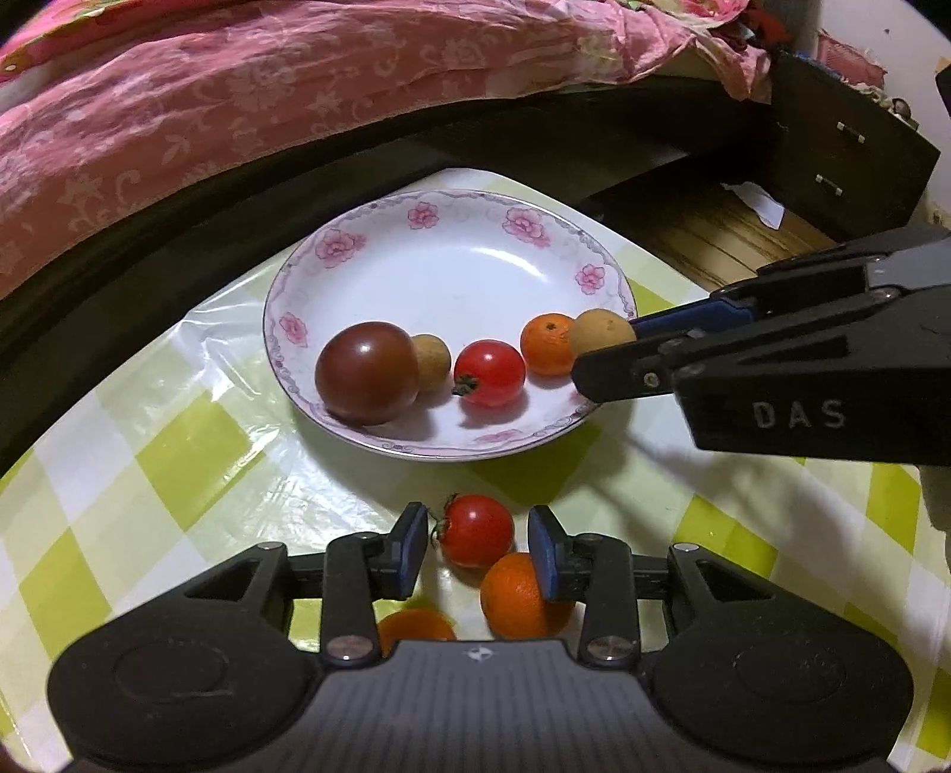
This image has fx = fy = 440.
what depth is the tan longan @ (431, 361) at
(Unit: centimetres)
18.8 cm
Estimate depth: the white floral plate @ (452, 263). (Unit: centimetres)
25.2 cm
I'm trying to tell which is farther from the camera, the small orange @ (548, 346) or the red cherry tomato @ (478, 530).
the small orange
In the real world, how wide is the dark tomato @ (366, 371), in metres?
0.040 m
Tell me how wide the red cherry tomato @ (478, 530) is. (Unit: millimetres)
28 mm
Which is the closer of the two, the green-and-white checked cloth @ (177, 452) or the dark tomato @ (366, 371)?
the dark tomato
